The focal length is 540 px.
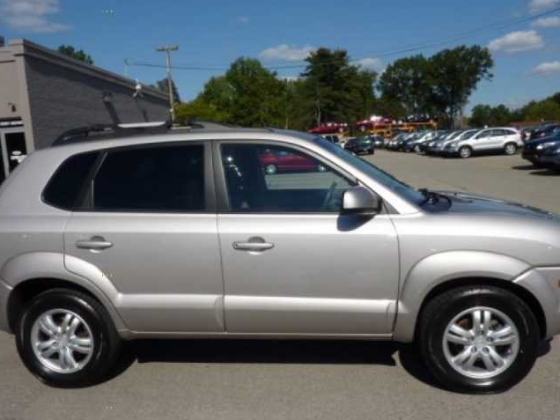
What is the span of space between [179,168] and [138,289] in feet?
3.00

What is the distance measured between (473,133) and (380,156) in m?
8.62

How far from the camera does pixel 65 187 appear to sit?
13.2ft

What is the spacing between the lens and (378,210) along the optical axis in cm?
363

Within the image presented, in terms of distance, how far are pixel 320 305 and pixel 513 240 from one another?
4.39ft

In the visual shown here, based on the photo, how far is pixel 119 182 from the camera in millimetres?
3981

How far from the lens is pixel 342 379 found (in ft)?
13.1

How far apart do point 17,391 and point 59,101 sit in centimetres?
1476

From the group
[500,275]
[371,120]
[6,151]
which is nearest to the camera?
[500,275]

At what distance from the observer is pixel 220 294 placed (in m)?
3.75

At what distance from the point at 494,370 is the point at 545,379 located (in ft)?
1.61

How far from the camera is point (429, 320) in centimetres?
364

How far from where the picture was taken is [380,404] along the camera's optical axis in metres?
3.60

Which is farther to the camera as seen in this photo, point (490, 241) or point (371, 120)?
point (371, 120)

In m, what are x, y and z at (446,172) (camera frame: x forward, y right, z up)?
(22.90, 7.01, 1.58)

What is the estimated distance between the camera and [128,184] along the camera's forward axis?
3.98 m

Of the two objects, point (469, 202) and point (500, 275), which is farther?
point (469, 202)

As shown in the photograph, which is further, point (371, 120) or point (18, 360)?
point (371, 120)

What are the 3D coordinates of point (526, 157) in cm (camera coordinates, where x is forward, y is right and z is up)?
(2125, 958, 205)

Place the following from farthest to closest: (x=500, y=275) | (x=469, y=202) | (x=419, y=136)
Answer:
1. (x=419, y=136)
2. (x=469, y=202)
3. (x=500, y=275)

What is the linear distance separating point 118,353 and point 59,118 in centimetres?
1475

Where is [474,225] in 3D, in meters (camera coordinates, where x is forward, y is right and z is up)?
(3.60, 1.29, -0.11)

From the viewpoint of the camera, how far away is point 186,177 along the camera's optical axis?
12.9ft
